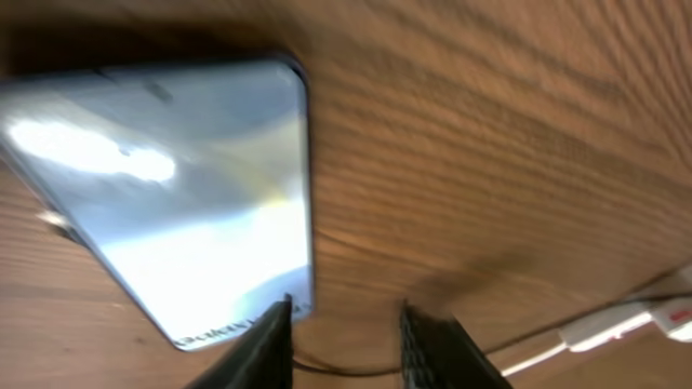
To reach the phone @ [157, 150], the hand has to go left.
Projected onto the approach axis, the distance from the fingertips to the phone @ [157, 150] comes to 1.9 centimeters.
